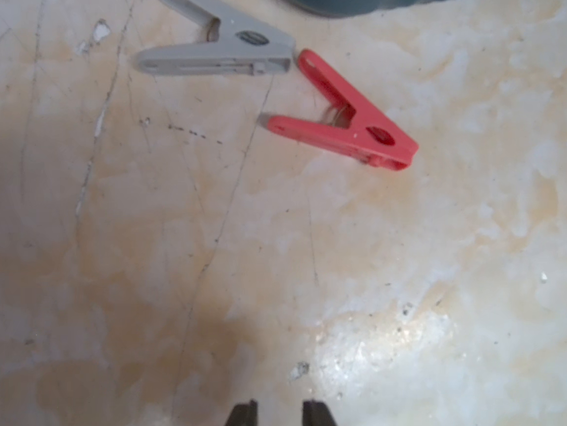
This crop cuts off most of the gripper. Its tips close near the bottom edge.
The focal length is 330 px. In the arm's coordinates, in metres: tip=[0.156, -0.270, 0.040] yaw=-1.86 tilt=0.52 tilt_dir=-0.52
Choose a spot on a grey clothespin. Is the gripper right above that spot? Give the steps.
Grey clothespin: pixel (244, 46)
Where the gripper would land: (265, 376)
Offset right in the image ≈ -0.008 m
Offset up in the image ≈ 0.112 m
Image right, in the arm's axes = (cos(yaw), sin(yaw)) = (cos(-1.86), sin(-1.86)) = (-0.285, -0.958)
Image up, in the arm's axes = (-sin(yaw), cos(yaw)) = (0.958, -0.285)
Move = offset right * image right + offset up * image up = -0.008 * (-0.285, -0.958) + 0.112 * (0.958, -0.285) = (0.110, -0.024) m
Target = tip + move = (0.156, -0.270) + (0.110, -0.024) = (0.266, -0.294) m
Distance to move = sqrt(0.110^2 + (-0.024)^2) = 0.113 m
Lined up (within 0.02 m)? 0.113 >= 0.02, so no
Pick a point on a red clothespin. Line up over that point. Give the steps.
Red clothespin: pixel (372, 139)
Where the gripper would land: (265, 376)
Offset right in the image ≈ 0.038 m
Offset up in the image ≈ 0.083 m
Image right, in the arm's axes = (cos(yaw), sin(yaw)) = (cos(-1.86), sin(-1.86)) = (-0.285, -0.958)
Image up, in the arm's axes = (-sin(yaw), cos(yaw)) = (0.958, -0.285)
Move = offset right * image right + offset up * image up = 0.038 * (-0.285, -0.958) + 0.083 * (0.958, -0.285) = (0.069, -0.060) m
Target = tip + move = (0.156, -0.270) + (0.069, -0.060) = (0.225, -0.330) m
Distance to move = sqrt(0.069^2 + (-0.060)^2) = 0.091 m
Lined up to begin with (within 0.02 m)? 0.091 >= 0.02, so no
